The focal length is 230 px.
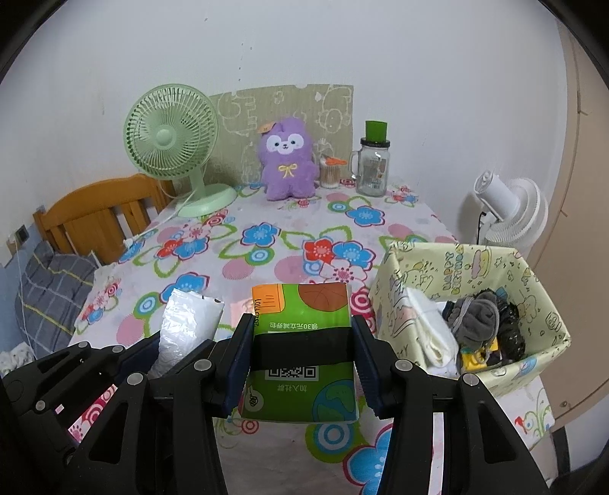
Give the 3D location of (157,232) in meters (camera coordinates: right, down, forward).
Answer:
(-0.339, -0.068, 0.471)

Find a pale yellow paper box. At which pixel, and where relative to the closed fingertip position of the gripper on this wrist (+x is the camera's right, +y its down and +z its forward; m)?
(426,266), offset (0.135, -0.030, 0.103)

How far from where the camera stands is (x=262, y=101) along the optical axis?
51.4 centimetres

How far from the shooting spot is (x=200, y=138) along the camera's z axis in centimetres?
39.0

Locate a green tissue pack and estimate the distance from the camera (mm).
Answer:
[303,308], 114 mm

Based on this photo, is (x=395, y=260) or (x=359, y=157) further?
(x=359, y=157)

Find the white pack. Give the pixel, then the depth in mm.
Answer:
[187, 323], 121 mm

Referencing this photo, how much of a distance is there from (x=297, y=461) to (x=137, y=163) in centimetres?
58.1

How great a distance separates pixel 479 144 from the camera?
555 mm

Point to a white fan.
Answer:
(506, 209)

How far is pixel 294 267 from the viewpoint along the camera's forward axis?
14.02 inches

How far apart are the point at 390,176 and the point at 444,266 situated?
512 millimetres

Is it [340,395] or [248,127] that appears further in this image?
[248,127]

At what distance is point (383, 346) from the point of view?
0.291ft

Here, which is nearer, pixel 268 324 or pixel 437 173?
pixel 268 324

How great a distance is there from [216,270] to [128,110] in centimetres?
62.7

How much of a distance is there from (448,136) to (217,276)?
752 millimetres

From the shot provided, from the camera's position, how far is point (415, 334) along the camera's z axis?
0.469 feet

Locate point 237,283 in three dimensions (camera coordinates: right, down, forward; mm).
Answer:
(-95, 33, 333)

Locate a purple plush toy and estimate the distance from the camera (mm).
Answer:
(287, 163), 511 mm

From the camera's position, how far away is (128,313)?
0.941 ft

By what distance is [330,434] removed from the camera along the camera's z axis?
0.563 feet
